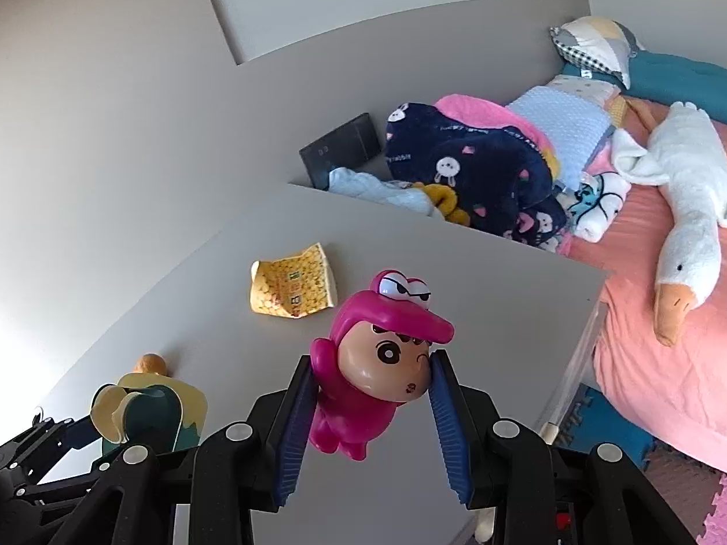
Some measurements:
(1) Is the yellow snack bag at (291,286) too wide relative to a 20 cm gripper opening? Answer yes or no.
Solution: No.
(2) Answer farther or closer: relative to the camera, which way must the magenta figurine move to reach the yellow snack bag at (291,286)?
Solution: Farther.
